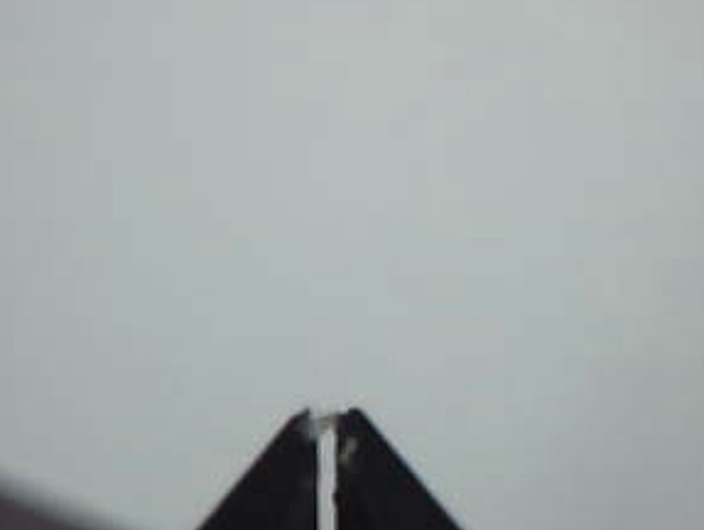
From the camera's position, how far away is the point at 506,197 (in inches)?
30.75

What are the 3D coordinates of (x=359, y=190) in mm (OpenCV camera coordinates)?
(5, -52, 765)

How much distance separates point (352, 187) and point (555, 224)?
0.487ft

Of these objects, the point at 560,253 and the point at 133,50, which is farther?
the point at 560,253

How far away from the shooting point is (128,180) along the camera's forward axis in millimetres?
741

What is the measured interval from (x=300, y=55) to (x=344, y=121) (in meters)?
0.054

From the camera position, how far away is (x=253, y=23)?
0.726 meters

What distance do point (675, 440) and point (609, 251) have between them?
0.514 feet

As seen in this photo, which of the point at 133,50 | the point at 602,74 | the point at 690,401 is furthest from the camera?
the point at 690,401

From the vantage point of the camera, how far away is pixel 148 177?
2.437 feet

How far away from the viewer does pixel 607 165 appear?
0.784 metres

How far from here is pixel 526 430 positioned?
82.8cm

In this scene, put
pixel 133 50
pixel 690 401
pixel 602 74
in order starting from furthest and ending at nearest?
pixel 690 401 → pixel 602 74 → pixel 133 50

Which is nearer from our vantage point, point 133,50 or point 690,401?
point 133,50

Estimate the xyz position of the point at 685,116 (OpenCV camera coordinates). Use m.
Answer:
(0.234, -0.105, 0.783)

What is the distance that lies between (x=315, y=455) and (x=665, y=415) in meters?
0.769

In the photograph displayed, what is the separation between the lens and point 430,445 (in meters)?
0.821

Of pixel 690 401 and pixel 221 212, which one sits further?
pixel 690 401

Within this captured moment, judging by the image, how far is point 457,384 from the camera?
0.811 metres

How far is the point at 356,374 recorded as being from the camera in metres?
0.799

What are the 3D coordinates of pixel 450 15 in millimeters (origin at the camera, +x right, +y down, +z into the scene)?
(66, -168, 743)

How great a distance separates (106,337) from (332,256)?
16.5cm

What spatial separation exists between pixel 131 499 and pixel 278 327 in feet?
0.529
